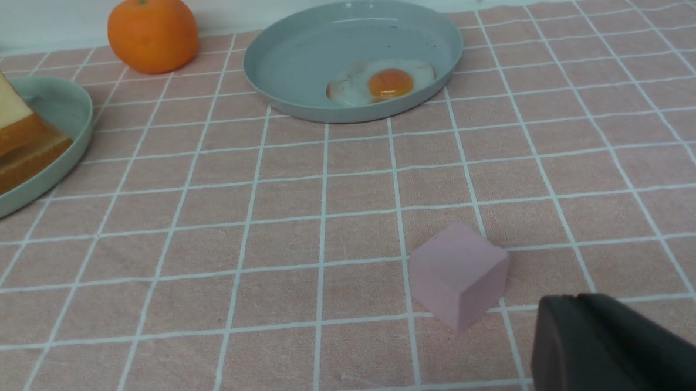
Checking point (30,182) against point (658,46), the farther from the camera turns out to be point (658,46).
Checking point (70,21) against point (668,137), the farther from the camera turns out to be point (70,21).
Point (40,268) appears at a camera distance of 33.3 centimetres.
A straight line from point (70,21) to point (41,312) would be 37.0 centimetres long.
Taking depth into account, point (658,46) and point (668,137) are 13.2 centimetres apart.
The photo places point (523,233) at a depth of 30.8 centimetres.
